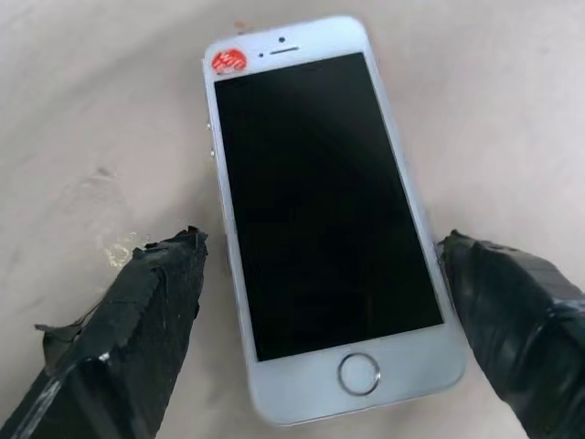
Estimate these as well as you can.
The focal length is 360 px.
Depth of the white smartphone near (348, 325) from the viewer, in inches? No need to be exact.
Around 4 inches
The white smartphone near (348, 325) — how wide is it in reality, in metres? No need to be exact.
Around 0.05 metres
